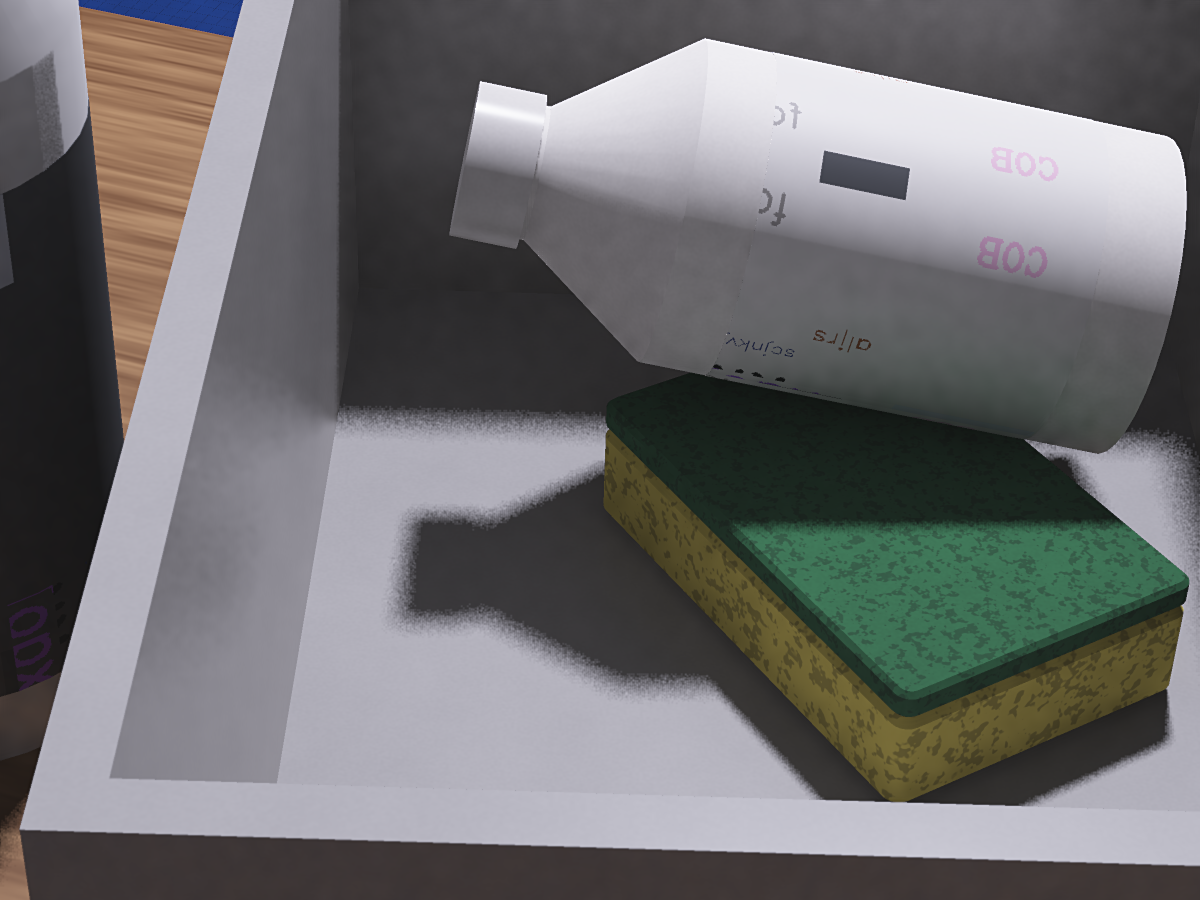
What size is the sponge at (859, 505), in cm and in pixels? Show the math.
Physical span ~ 9.7 cm
Edge pixels: (741, 383), (1074, 727)
Apparent span = sqrt((1074 - 741)**2 + (727 - 383)**2) = 479 px
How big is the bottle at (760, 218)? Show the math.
Physical span ~ 13.4 cm
Edge pixels: (463, 157), (1173, 303)
Apparent span = sqrt((1173 - 463)**2 + (303 - 157)**2) = 725 px
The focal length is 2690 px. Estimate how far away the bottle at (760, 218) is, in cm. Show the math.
Distance from the camera = focal length * physical span / apparent span = 2690 * 13.4 / 725 = 49.7 cm
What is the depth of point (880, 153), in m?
0.493
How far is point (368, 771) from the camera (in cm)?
48.5
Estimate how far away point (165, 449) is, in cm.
36.6
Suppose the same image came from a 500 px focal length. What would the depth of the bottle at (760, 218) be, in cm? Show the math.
Distance from the camera = focal length * physical span / apparent span = 500 * 13.4 / 725 = 9.2 cm
